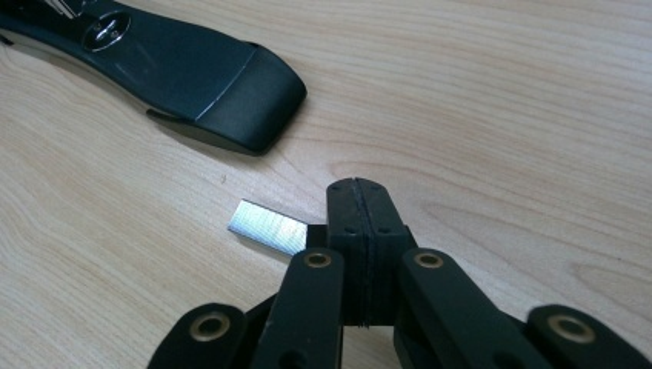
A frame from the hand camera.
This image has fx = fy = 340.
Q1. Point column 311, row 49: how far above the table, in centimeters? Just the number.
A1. 0.0

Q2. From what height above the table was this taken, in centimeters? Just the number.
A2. 11.9

